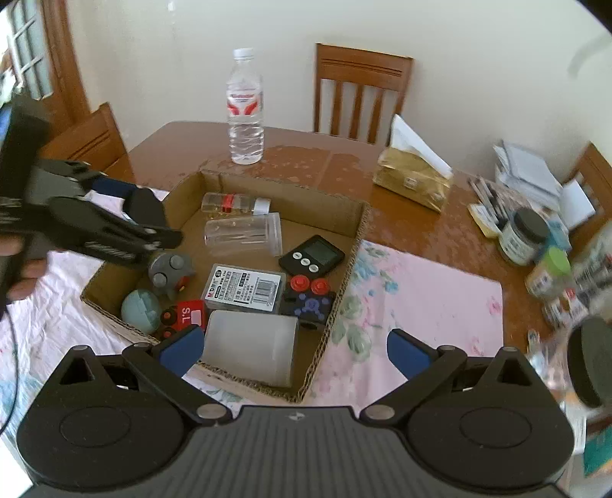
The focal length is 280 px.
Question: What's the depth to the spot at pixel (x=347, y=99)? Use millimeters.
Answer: It's roughly 1021 mm from the lens.

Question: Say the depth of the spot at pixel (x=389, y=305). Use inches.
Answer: Around 12.9 in.

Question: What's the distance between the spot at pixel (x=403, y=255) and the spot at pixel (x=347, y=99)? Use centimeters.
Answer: That's roughly 92.8 cm.

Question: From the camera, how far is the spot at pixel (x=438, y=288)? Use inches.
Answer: 13.5 in.

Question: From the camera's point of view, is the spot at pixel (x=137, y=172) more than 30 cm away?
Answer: yes

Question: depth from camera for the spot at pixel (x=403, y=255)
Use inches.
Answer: It's roughly 14.7 in from the lens.

